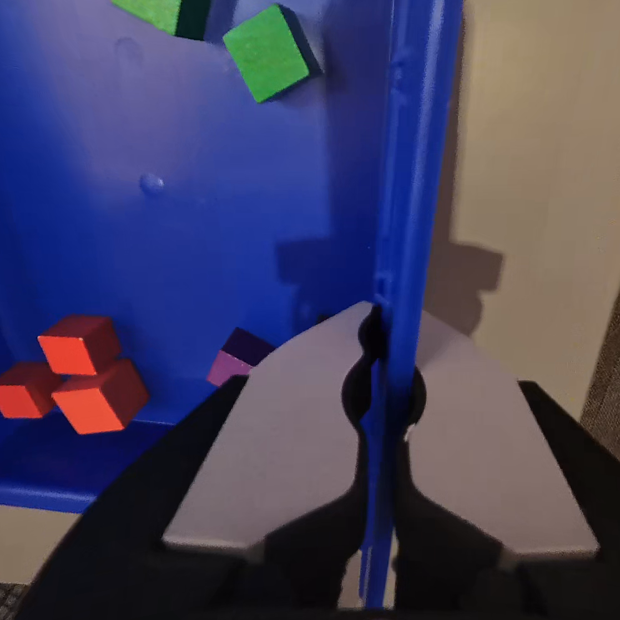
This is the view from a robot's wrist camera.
Assess if pixel (532, 459) is at a larger distance from the camera than the purple cube at (237, 354).

No

Based on this photo, what's the distance between the purple cube at (237, 354) and pixel (463, 421)? Use a full sentence.

From the purple cube at (237, 354) to pixel (463, 421) it is 14.0 centimeters.

I need to know which is nearer the camera, pixel (262, 469) or pixel (359, 194). Use a full sentence.

Of pixel (262, 469) and pixel (359, 194), the lower depth value goes to pixel (262, 469).

Looking at this photo, is pixel (449, 212) farther from the camera than pixel (266, 286)?

No

How far is pixel (463, 421) from where the picture was taken? Use a full sentence.

Pixel (463, 421) lies at roughly 8.0 centimeters from the camera.

Report the depth value at pixel (308, 316). Use a full sentence.

The distance from the camera to pixel (308, 316) is 20.5 centimeters.

